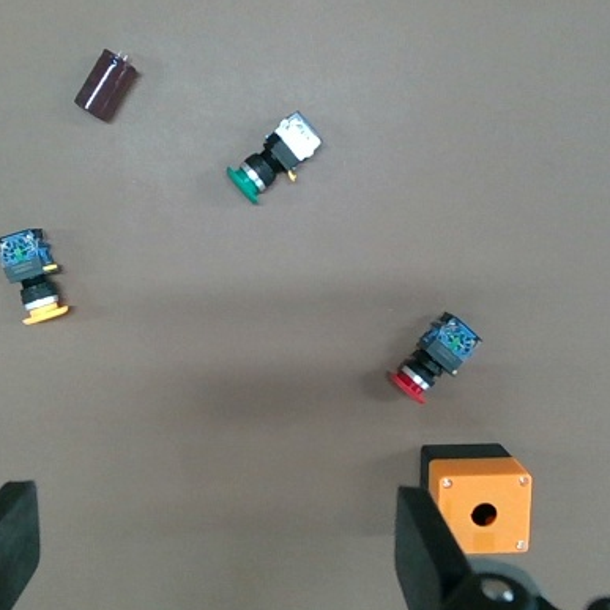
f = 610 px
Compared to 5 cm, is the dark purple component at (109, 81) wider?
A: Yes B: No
B: No
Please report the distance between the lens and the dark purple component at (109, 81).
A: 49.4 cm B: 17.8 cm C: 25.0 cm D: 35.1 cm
A: 49.4 cm
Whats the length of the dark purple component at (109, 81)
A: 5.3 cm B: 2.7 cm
A: 5.3 cm
